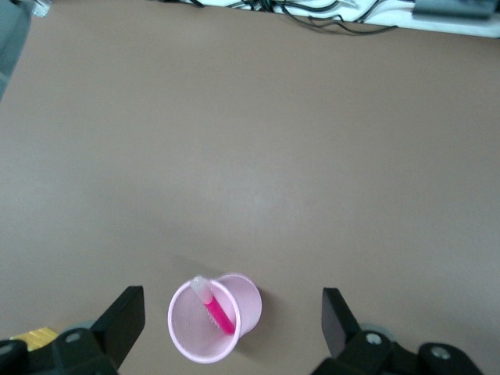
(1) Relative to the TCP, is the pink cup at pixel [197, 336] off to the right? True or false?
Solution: false
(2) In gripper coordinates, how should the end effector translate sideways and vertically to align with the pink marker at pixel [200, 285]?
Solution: left: 4.7 cm and down: 5.6 cm
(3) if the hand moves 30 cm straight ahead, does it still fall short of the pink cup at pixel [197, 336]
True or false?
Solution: false
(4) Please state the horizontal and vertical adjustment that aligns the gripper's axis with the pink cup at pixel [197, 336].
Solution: left: 5.9 cm and down: 13.8 cm
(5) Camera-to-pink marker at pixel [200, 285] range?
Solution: 33.1 cm
